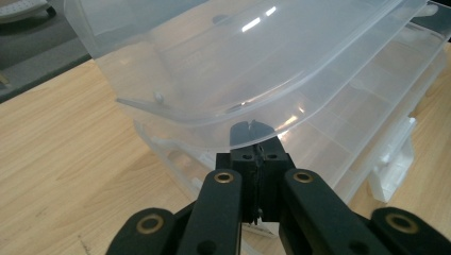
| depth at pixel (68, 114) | 336 mm |
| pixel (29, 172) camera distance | 284 mm |
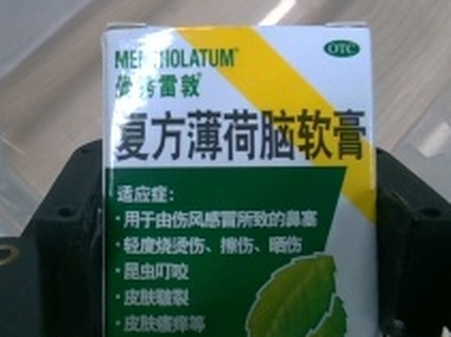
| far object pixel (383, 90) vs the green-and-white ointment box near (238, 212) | pixel (383, 90) |
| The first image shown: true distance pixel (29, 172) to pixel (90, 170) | 74 mm |
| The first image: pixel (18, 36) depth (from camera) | 1368 mm |
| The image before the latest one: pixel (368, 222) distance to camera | 60 mm |
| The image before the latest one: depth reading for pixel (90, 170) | 286 mm |
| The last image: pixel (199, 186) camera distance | 80 mm |
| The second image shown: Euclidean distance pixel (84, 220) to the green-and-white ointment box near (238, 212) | 26 mm |
